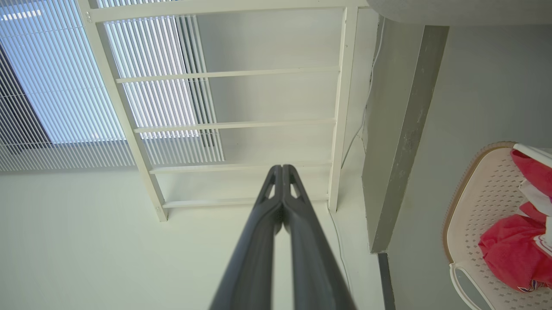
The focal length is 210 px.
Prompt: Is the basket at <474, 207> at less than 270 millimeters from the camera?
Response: no

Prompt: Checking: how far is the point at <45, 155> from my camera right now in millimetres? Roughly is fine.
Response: 1148

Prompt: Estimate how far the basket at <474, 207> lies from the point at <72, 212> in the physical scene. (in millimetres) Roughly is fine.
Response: 1624

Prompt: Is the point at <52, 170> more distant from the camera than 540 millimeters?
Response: yes

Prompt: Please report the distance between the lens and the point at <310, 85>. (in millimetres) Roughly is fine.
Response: 1006

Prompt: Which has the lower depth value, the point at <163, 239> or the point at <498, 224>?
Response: point at <498, 224>

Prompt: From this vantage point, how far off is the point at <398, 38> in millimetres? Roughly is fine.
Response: 677

